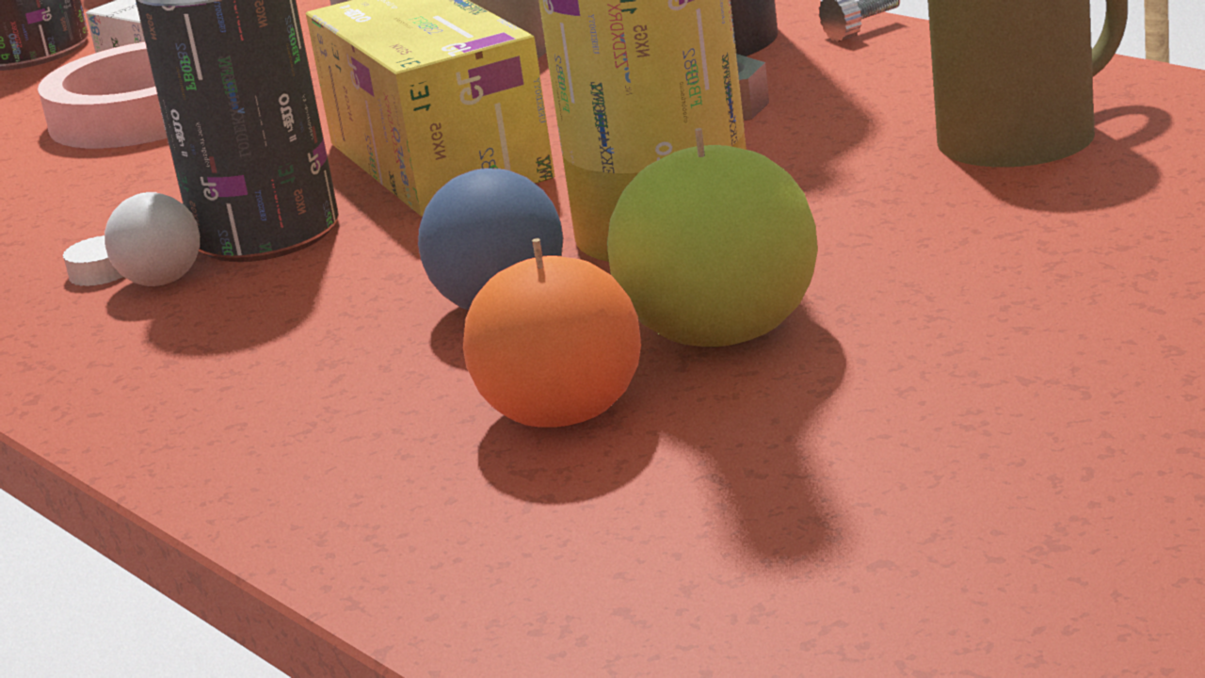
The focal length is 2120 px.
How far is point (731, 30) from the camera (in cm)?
84.7
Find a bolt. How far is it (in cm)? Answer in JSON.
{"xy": [849, 15], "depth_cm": 107.1}
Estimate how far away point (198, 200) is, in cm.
91.1
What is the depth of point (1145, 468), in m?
0.67
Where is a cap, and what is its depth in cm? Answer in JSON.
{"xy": [89, 263], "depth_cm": 91.4}
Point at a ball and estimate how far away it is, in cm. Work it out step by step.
Pixel: (152, 239)
Opposite edges: (104, 239), (199, 239)
Span in the image = 199 - 104 = 95 px
Physical span ≈ 3.9 cm
Distance = focal length · physical span / span in the image = 2120 · 3.9 / 95 = 87.0 cm
